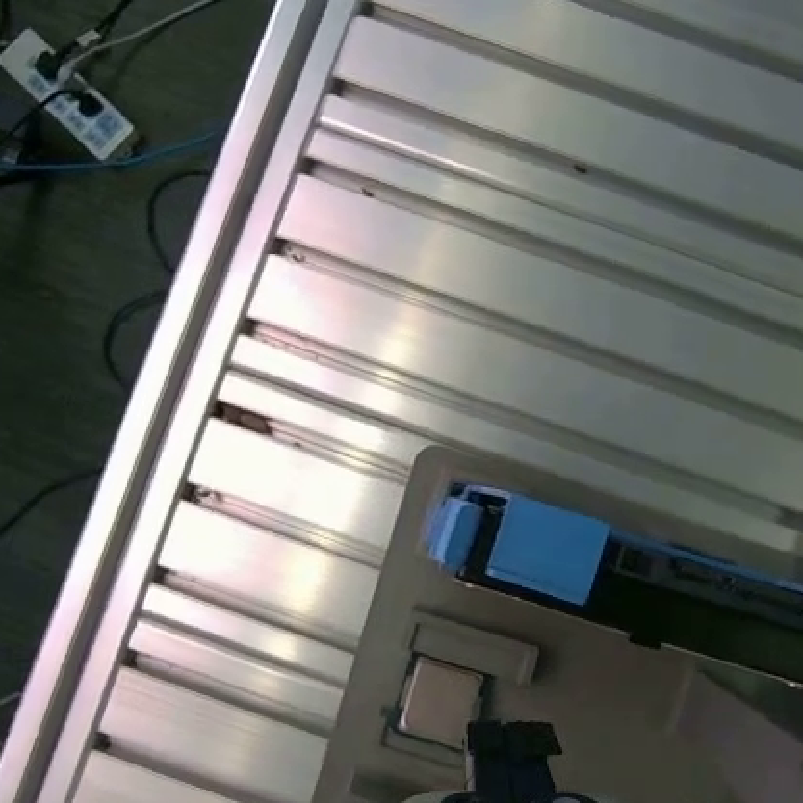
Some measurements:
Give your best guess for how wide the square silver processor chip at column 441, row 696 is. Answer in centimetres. about 3 cm
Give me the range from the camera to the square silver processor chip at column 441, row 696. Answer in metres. about 0.33 m
